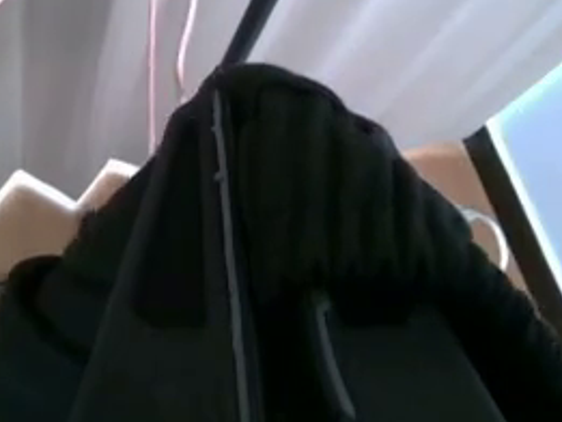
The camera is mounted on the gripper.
[INFO] farther of the surface at column 41, row 72 and the surface at column 377, row 95: the surface at column 377, row 95
[INFO] the surface at column 302, row 39 distance from viewpoint: 1.17 m
[INFO] range to the surface at column 436, row 54: 1.35 m
[INFO] nearer item, the surface at column 285, row 35 vs the surface at column 485, row 207: the surface at column 285, row 35
